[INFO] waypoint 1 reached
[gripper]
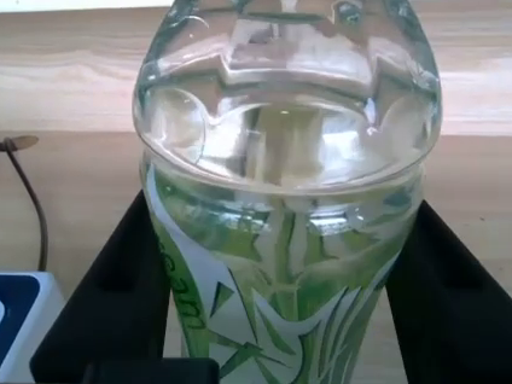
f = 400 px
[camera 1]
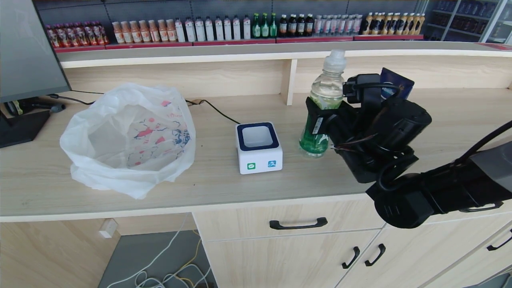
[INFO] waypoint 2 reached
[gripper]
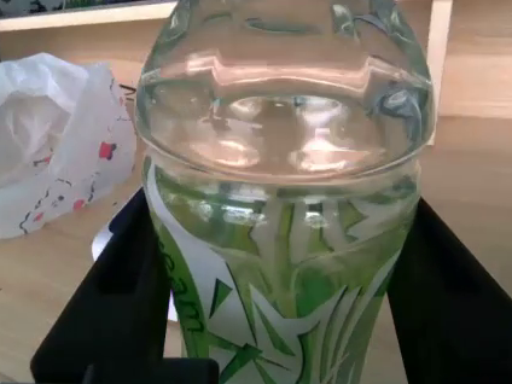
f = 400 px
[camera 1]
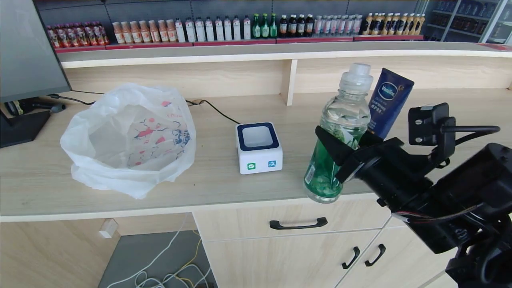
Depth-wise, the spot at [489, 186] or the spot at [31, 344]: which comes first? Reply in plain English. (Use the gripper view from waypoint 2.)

For the spot at [489, 186] versus the spot at [31, 344], closer to the camera is the spot at [31, 344].

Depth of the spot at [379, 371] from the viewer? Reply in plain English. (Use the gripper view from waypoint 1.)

The spot at [379, 371] has a depth from the camera of 9.0 inches.

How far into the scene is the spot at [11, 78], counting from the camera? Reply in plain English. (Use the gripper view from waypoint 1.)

In camera coordinates, the spot at [11, 78] has a depth of 20.6 inches.

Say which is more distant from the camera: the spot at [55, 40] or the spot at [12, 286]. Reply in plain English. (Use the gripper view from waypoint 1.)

Between the spot at [55, 40] and the spot at [12, 286], the greater distance from the camera belongs to the spot at [55, 40].

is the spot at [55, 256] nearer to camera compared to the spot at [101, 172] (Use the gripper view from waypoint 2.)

yes

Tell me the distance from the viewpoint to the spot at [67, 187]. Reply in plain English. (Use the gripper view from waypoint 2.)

Along the camera's viewing axis, the spot at [67, 187] is 16.2 inches out.

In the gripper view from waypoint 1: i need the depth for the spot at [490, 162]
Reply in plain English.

The camera depth at the spot at [490, 162] is 16.8 inches.

